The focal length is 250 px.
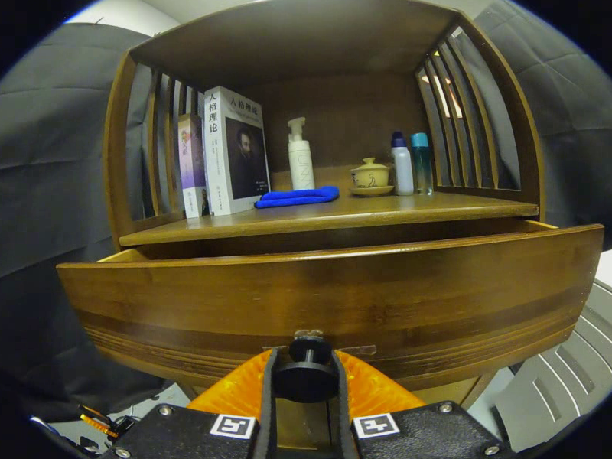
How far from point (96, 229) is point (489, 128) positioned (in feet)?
3.66

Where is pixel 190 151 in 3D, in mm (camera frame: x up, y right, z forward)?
(175, -218, 421)

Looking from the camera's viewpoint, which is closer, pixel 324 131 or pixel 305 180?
pixel 305 180

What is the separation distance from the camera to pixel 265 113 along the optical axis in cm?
56.8

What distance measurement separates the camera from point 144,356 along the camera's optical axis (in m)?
0.16

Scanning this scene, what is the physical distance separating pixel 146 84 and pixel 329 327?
132.2cm

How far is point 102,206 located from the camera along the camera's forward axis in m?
0.69

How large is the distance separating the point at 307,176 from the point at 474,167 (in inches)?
12.26

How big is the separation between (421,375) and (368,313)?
81mm

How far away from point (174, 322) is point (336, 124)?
22.50 inches

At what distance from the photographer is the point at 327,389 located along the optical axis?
103mm

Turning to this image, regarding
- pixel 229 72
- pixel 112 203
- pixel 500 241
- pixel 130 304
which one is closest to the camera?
pixel 500 241

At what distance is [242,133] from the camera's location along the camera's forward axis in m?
0.44

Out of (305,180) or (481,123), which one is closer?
(481,123)

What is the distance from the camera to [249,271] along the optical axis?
14.1 cm

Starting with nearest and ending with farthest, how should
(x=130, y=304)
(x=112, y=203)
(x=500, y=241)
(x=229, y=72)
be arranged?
(x=500, y=241), (x=130, y=304), (x=112, y=203), (x=229, y=72)

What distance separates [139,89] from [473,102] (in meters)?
1.23

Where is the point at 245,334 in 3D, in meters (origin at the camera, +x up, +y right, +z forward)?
(-0.079, -0.040, 0.149)

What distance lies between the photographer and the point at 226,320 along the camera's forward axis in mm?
149

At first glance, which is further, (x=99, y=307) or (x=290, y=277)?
(x=99, y=307)

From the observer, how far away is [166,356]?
0.16 metres

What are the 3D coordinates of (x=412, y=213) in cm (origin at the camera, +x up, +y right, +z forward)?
(2.0, 10.4, 23.0)

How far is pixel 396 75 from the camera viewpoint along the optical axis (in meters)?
0.50
